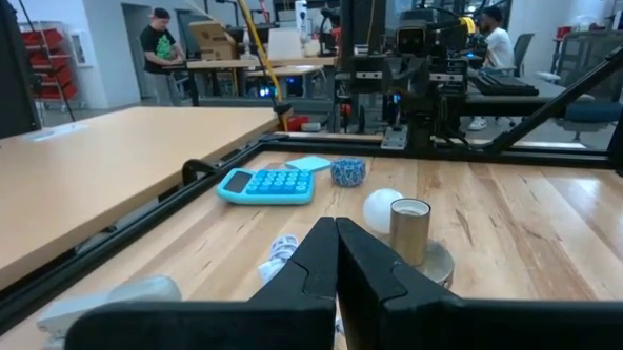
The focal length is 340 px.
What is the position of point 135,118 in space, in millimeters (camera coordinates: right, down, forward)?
(-663, -214, 1267)

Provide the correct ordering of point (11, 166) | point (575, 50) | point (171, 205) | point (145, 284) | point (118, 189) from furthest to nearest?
point (575, 50)
point (11, 166)
point (118, 189)
point (171, 205)
point (145, 284)

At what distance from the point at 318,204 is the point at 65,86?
5746 mm

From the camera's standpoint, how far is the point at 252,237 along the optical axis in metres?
0.450

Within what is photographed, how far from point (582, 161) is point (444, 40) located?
34.5 cm

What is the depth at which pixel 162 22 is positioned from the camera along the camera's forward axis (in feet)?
11.496

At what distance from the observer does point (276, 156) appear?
78.1 centimetres

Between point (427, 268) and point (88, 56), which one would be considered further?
point (88, 56)

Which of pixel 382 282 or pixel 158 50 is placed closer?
pixel 382 282

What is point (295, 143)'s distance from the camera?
31.94 inches

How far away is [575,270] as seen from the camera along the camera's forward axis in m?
0.353

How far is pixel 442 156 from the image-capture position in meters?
0.706

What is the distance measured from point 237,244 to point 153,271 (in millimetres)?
102

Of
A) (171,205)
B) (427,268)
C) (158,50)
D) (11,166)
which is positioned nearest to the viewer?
(427,268)

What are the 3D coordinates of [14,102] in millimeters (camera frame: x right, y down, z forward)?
(-910, -222, 1022)

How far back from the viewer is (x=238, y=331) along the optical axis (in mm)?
35

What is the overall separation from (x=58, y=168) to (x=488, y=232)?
83.3 centimetres

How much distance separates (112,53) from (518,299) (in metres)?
5.891

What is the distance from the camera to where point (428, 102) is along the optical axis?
702 millimetres

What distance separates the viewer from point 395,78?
537 millimetres

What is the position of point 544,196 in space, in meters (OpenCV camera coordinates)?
(0.360, 0.033, 0.526)

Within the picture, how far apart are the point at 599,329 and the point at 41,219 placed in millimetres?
643

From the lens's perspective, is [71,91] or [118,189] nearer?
[118,189]
